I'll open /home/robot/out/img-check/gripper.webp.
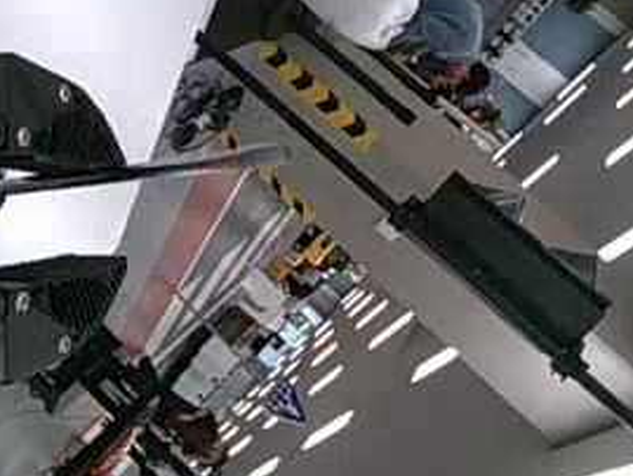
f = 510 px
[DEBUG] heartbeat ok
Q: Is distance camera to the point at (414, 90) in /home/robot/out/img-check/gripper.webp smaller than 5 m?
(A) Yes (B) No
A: (A)
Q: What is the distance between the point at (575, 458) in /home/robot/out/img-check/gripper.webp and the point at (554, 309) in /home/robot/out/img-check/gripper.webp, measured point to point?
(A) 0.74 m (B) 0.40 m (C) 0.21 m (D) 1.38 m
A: (D)
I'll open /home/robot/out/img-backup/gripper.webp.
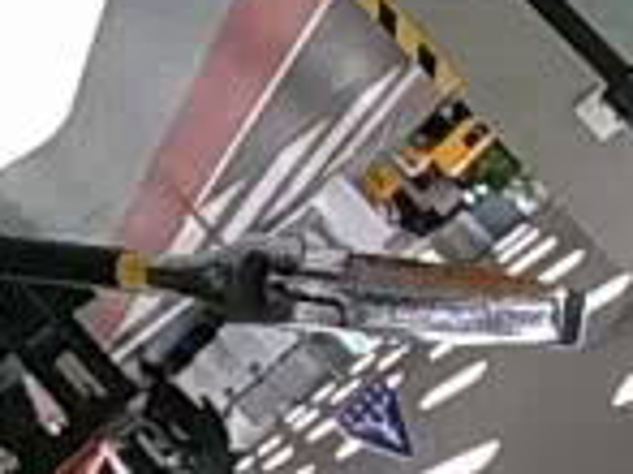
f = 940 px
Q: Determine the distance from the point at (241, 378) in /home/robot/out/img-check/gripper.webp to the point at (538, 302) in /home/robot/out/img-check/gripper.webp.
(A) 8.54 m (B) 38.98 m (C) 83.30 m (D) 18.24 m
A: (A)
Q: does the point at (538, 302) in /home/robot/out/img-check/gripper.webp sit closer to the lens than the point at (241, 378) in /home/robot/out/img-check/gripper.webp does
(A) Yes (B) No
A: (A)
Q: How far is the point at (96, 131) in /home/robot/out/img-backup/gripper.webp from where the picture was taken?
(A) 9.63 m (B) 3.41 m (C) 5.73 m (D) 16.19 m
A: (B)
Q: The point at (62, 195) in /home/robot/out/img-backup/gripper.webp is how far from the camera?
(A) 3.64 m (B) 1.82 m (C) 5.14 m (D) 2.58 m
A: (A)
